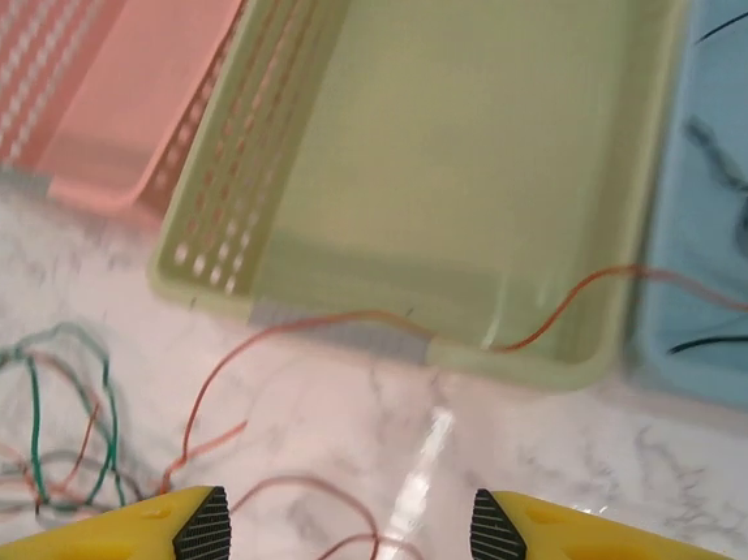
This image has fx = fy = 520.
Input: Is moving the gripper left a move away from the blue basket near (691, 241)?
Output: Yep.
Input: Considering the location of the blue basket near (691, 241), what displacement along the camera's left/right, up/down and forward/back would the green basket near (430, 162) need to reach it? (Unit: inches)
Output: Right 4.8 inches; down 2.2 inches; back 2.2 inches.
